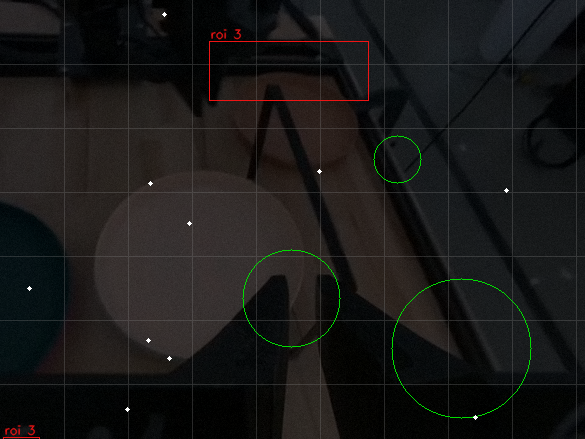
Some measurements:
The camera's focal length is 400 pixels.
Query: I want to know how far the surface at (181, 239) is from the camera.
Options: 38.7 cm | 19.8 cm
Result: 38.7 cm
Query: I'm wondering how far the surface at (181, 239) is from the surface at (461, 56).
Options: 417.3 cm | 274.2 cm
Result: 274.2 cm
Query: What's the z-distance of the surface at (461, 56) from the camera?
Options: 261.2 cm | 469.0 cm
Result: 261.2 cm
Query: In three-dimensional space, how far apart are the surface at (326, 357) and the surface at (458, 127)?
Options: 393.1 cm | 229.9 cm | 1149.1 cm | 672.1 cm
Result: 229.9 cm
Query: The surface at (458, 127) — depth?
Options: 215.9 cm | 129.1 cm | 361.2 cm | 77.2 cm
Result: 215.9 cm
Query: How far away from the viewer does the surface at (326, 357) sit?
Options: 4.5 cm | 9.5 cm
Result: 9.5 cm
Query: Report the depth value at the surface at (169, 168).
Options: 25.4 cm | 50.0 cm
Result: 50.0 cm
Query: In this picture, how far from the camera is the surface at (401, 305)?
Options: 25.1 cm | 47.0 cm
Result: 47.0 cm
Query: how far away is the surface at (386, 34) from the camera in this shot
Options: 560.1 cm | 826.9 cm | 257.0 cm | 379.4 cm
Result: 257.0 cm
